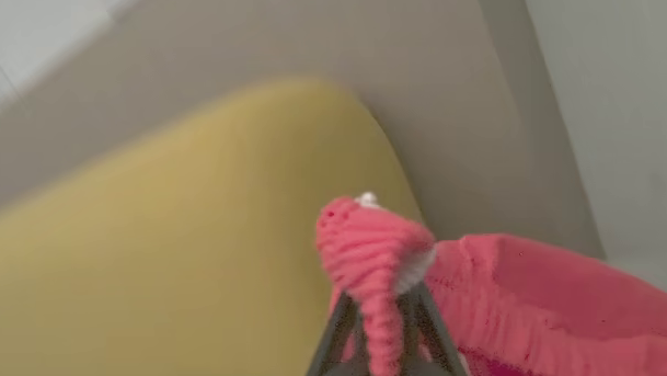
Range to the spot at pixel x=248, y=375?
A. 75 centimeters
B. 138 centimeters
C. 254 centimeters
D. 468 centimeters
A

Roughly how much farther back than the spot at pixel x=496, y=106 is the spot at pixel x=36, y=253?
A. 12 centimeters
B. 6 centimeters
C. 24 centimeters
C

Based on this photo, what's the distance between the spot at pixel x=36, y=253 and the spot at pixel x=496, y=106?
A. 82 centimeters
B. 142 centimeters
C. 47 centimeters
D. 246 centimeters
A

Order the spot at pixel x=34, y=350 and the spot at pixel x=174, y=40 by distance to the camera: which is closest?
A. the spot at pixel x=174, y=40
B. the spot at pixel x=34, y=350
A

Could you estimate how far the spot at pixel x=139, y=99 is from the camera?
A. 112 centimeters
B. 64 centimeters
C. 37 centimeters
D. 197 centimeters
A

Along the viewing direction, how far away is the spot at pixel x=55, y=47?
A. 309 centimeters
B. 609 centimeters
C. 157 centimeters
D. 1201 centimeters
C

